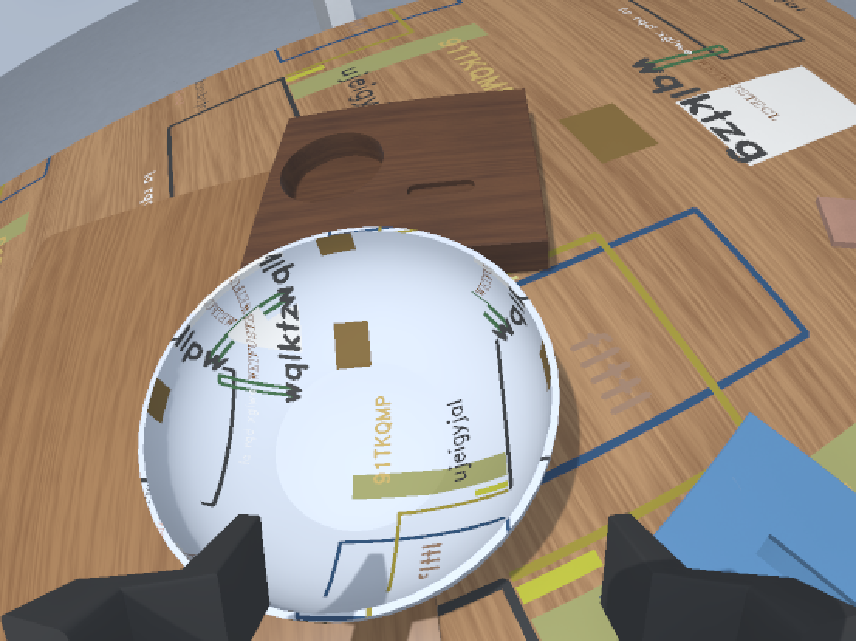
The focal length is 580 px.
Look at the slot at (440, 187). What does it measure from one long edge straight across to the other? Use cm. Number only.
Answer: 0.8
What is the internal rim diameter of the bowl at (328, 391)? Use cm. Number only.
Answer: 13.6
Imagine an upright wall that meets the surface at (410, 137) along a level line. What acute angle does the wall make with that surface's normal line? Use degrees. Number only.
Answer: 0
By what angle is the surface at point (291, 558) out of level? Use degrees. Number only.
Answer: 33
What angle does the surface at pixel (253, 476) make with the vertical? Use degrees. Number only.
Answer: 64
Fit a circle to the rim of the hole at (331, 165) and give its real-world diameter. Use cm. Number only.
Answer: 5.4
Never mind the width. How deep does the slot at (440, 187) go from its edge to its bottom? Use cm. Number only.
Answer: 0.3
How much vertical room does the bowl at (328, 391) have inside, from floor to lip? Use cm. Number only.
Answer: 3.8
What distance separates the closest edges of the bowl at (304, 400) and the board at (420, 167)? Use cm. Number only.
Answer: 1.1
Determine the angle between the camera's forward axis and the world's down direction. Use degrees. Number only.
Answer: 37
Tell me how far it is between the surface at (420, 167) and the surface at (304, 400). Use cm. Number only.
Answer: 12.0
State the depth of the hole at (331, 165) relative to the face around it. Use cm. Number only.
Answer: 1.6
